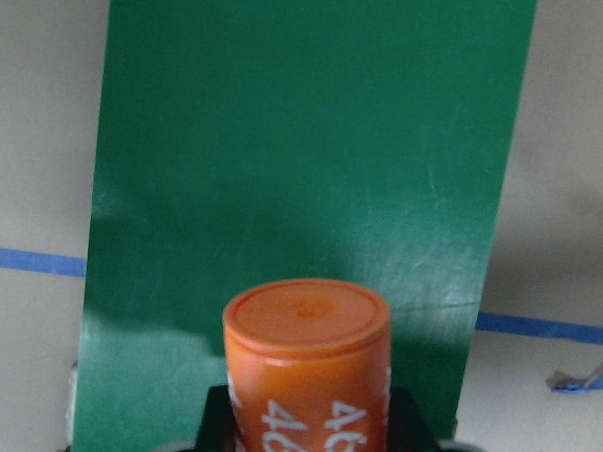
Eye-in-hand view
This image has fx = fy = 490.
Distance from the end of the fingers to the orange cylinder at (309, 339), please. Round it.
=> 5 cm.
